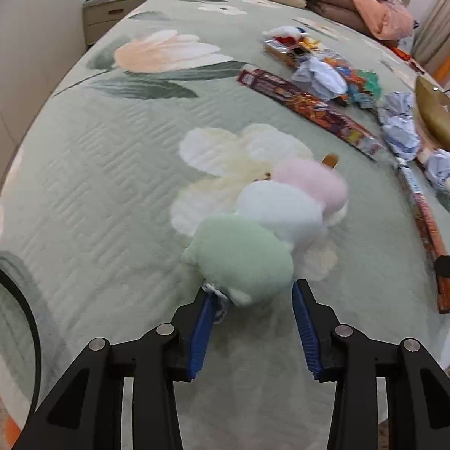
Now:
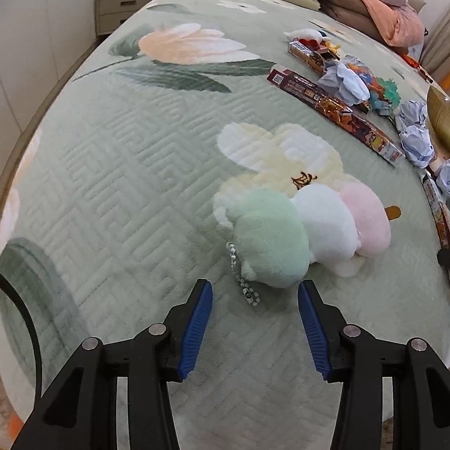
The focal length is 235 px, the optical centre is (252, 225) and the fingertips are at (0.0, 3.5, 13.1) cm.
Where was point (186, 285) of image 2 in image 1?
[144, 291]
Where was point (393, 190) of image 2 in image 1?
[371, 185]
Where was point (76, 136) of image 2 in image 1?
[51, 152]
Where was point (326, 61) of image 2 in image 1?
[298, 56]
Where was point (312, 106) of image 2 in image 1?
[283, 104]
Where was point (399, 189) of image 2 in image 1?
[378, 184]
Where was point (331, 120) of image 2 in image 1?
[304, 116]
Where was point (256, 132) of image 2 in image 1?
[220, 135]
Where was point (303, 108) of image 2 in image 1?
[273, 106]
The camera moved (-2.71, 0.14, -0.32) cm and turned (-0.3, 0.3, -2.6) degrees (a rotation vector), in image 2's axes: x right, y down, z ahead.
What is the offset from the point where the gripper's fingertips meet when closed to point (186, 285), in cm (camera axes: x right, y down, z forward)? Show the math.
Match in image 1: (144, 291)
Lens distortion: too large to triangulate
Depth by eye ≈ 12.0 cm
Right of the camera ≈ -3.6 cm
Down from the camera ≈ 3.2 cm
Offset = (right, down, depth) − fingertips = (-3.6, 3.2, 12.0) − (0.0, 3.5, 13.1) = (-3.6, -0.3, -1.1) cm
Would the fingertips close on that exact spot? maybe
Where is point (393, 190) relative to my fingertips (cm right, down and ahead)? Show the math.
Match in image 1: (371, 185)
Lens distortion: too large to triangulate
Depth by eye ≈ 20.7 cm
Right of the camera ≈ 14.4 cm
Down from the camera ≈ -3.6 cm
Offset = (right, down, depth) − fingertips = (14.4, -3.6, 20.7) − (0.0, 3.5, 13.1) = (14.4, -7.1, 7.6) cm
Would the fingertips close on that exact spot? no
